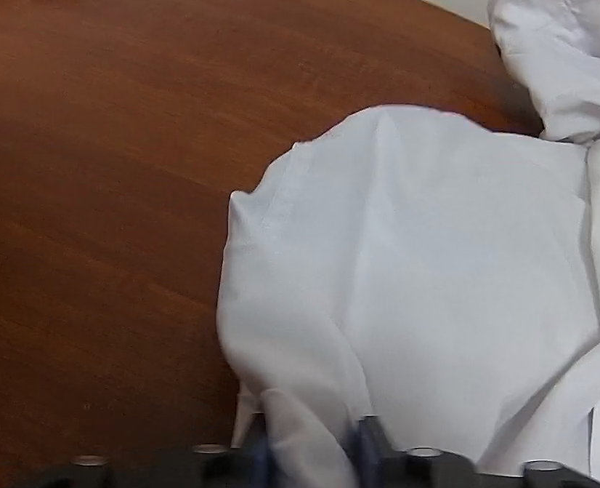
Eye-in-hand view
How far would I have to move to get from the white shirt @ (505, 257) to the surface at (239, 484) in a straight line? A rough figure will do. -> Approximately 17 centimetres
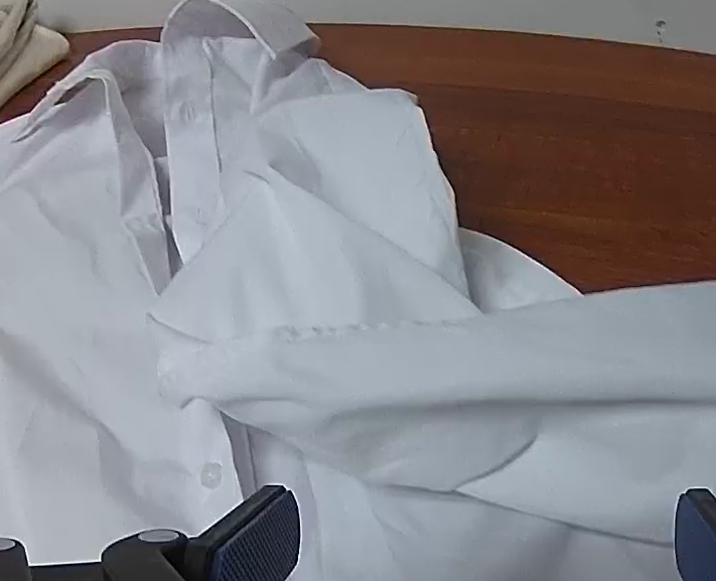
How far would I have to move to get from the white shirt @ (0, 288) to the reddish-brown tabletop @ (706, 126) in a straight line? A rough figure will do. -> Approximately 45 centimetres
